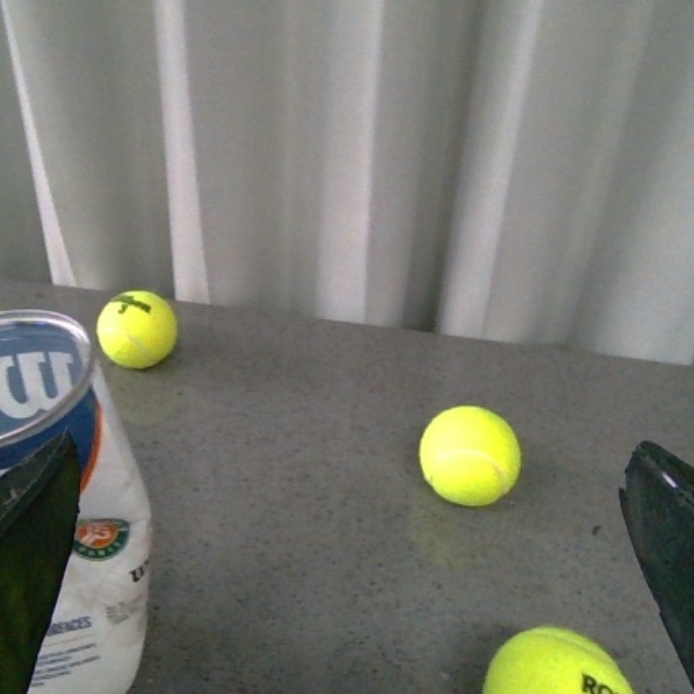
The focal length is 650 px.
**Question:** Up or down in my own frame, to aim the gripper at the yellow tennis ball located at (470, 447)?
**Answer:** down

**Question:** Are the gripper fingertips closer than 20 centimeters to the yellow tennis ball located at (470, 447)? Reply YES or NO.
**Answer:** NO

